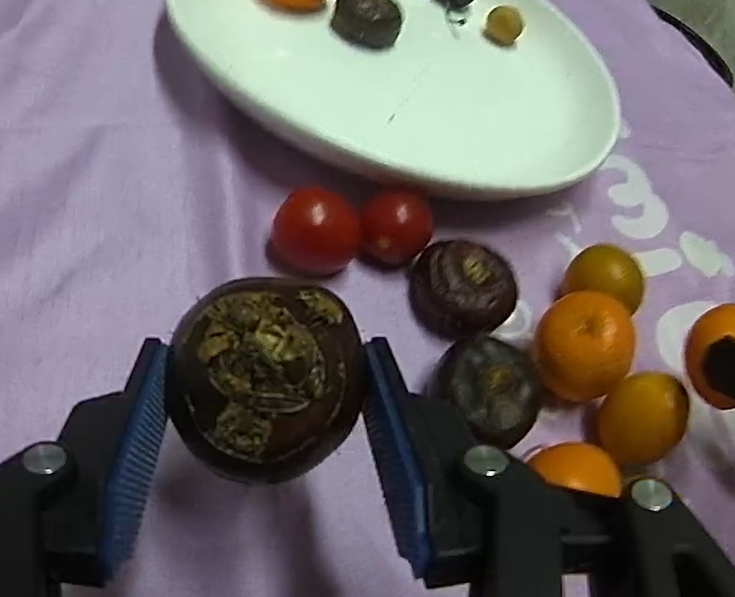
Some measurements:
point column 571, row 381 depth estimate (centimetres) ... 19.8
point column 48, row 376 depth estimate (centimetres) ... 15.6
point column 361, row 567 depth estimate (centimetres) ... 16.0
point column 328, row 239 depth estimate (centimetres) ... 19.7
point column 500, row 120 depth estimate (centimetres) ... 29.1
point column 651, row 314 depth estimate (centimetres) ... 25.7
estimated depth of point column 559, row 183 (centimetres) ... 23.3
